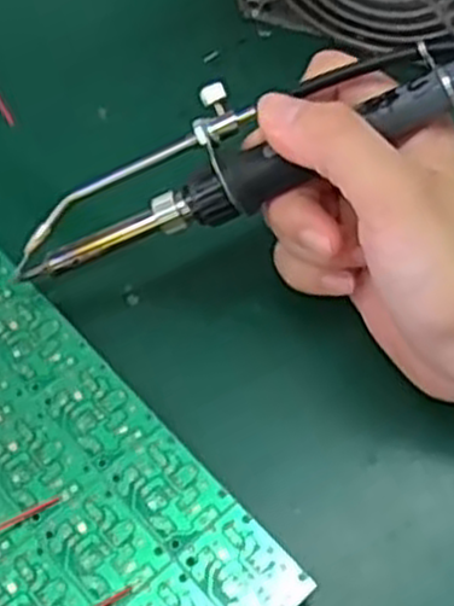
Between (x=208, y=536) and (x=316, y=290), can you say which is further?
(x=316, y=290)

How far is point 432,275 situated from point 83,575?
0.442 feet

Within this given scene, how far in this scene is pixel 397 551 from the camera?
0.293 meters

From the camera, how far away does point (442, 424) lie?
31.1cm

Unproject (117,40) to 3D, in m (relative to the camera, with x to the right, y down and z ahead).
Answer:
(-0.048, -0.116, 0.406)

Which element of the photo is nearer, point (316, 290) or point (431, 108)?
point (431, 108)

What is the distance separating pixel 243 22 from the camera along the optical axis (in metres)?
0.405

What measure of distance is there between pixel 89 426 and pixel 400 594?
0.110 m

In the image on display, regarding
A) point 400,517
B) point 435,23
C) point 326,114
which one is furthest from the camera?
point 435,23

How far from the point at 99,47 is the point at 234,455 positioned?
19.8 cm

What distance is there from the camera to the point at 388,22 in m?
0.379

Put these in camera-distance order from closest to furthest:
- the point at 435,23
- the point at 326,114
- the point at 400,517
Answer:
the point at 326,114 → the point at 400,517 → the point at 435,23

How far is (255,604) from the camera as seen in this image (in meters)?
0.272

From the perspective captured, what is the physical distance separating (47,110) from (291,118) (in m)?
0.145

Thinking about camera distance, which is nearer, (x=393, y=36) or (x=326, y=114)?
(x=326, y=114)

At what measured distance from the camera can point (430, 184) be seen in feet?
0.874

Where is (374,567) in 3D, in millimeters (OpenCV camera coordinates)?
(46, 83, 290)

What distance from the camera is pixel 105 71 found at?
39.6cm

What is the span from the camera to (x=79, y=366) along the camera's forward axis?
31.0cm

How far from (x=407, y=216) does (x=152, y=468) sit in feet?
0.365

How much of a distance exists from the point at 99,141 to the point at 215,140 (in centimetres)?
8.9

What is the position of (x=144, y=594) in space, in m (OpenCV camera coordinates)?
(-0.024, 0.085, 0.274)

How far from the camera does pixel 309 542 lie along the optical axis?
294 mm
